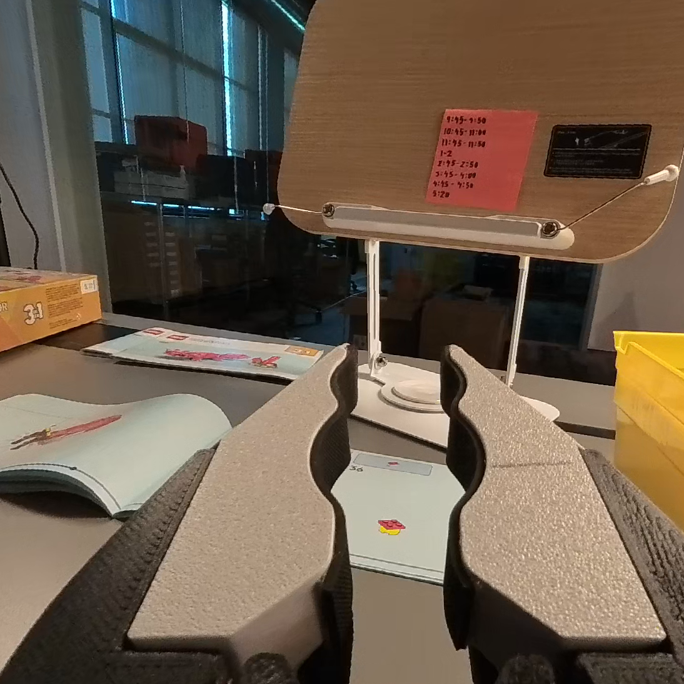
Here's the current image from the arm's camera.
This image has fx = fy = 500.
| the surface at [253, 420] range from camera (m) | 0.11 |
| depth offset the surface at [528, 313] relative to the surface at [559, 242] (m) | 3.76 |
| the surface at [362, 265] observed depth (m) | 5.04 |
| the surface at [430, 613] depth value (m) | 0.21 |
